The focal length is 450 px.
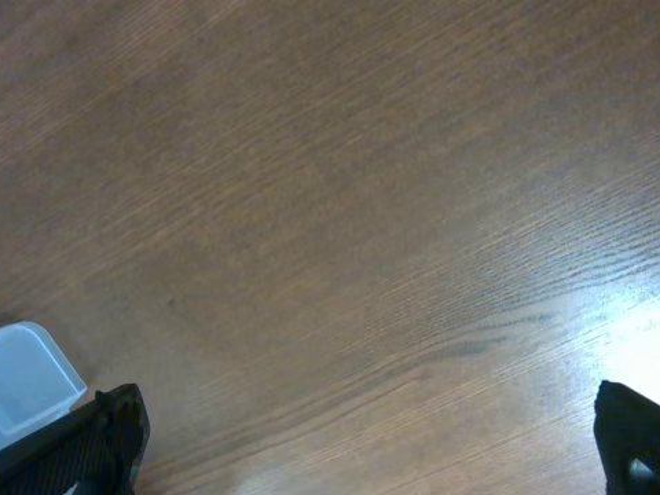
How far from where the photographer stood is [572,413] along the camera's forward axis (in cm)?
30.6

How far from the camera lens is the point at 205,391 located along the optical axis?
338mm

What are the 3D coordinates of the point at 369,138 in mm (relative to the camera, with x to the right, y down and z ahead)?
(26, -70, 286)

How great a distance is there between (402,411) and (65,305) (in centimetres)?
25.8

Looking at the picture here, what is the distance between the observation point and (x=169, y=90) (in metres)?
0.297

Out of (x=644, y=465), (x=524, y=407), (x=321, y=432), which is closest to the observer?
(x=644, y=465)

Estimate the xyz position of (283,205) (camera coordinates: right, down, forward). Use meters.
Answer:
(-0.030, -0.028, 0.302)

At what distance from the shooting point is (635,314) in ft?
0.940

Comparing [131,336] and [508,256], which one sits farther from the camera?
[131,336]

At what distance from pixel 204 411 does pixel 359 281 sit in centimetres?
15.6

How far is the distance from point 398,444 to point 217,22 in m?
0.316

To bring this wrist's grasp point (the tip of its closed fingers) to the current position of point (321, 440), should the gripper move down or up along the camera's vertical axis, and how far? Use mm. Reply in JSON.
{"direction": "down", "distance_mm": 110}

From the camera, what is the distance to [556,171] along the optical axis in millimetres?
275

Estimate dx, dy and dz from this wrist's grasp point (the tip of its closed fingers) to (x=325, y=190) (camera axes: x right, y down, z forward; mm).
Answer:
(-9, -72, 202)

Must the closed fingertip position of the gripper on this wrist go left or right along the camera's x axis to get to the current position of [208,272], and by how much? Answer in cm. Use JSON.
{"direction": "left", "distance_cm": 9.1}

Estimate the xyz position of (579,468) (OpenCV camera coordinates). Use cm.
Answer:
(18.4, 16.2, 31.4)

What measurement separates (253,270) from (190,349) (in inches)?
3.10

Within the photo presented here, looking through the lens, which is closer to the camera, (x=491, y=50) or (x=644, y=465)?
(x=644, y=465)

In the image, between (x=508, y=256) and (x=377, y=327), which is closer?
(x=508, y=256)

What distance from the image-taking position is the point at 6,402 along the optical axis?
14.06 inches

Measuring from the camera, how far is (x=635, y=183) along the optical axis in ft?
0.886

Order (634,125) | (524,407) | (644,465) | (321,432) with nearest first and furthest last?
(644,465)
(634,125)
(524,407)
(321,432)

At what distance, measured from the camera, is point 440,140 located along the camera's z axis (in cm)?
28.1

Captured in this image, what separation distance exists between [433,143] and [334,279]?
112mm

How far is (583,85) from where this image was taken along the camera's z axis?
0.263 meters

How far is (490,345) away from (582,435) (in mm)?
98

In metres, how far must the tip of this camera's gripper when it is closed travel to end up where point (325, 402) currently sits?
0.246
